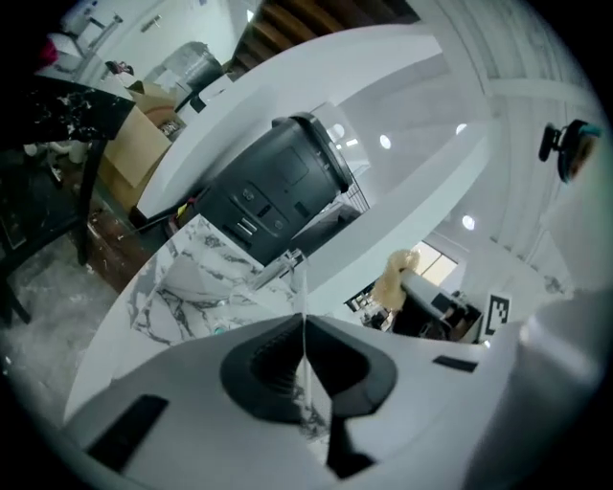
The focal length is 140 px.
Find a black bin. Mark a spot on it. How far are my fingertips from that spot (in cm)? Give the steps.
Where the fingertips would meet: pixel (314, 310), depth ~ 11.0 cm
Black bin: pixel (279, 187), depth ~ 68.2 cm
Ahead = object depth - fingertip depth = 68.2 - 11.0 = 57.2 cm
Right of the fingertips ~ -13.2 cm
Down from the fingertips ~ -33.6 cm
Distance = sqrt(ahead**2 + right**2 + down**2) = sqrt(57.2**2 + (-13.2)**2 + (-33.6)**2) = 67.6 cm
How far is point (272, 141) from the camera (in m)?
0.587
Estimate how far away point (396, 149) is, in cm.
396.3
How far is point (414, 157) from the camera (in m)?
3.598
